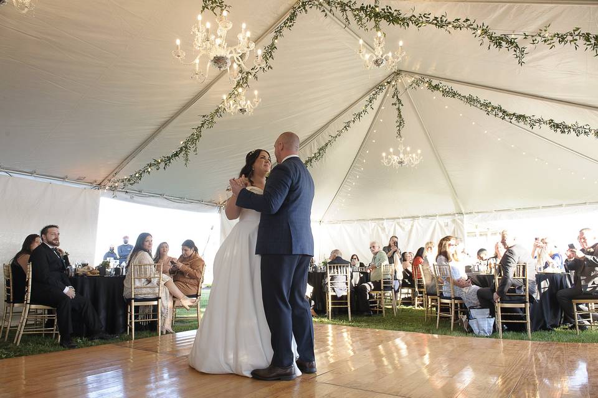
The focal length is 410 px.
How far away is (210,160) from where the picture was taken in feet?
28.2

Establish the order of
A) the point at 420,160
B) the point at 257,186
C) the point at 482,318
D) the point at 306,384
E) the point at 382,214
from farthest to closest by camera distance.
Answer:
the point at 382,214, the point at 420,160, the point at 482,318, the point at 257,186, the point at 306,384

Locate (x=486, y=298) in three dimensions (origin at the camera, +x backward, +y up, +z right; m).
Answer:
(-5.61, -1.36, 2.57)

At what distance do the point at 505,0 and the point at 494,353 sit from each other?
3.34 metres

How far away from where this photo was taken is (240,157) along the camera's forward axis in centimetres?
891

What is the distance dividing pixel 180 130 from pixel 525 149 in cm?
686

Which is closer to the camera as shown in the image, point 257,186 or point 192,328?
point 257,186

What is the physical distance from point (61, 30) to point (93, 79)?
95 centimetres

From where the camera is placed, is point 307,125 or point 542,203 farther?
point 542,203

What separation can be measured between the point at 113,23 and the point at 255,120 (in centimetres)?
325

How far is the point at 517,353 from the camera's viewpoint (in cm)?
299

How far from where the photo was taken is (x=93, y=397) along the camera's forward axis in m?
1.99

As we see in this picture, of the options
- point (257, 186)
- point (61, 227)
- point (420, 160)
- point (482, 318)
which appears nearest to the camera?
point (257, 186)

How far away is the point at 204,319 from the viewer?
2582mm

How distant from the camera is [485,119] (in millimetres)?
7770

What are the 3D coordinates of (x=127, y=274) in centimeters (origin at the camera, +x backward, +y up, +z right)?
(-556, -103, -233)

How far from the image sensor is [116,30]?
4.48 meters

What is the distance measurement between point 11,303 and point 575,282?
7.52 meters

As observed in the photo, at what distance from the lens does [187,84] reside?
5820 millimetres

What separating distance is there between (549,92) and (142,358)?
6164 millimetres

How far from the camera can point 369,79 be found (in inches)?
282

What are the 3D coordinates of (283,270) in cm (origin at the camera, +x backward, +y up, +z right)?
(-239, -41, -9)
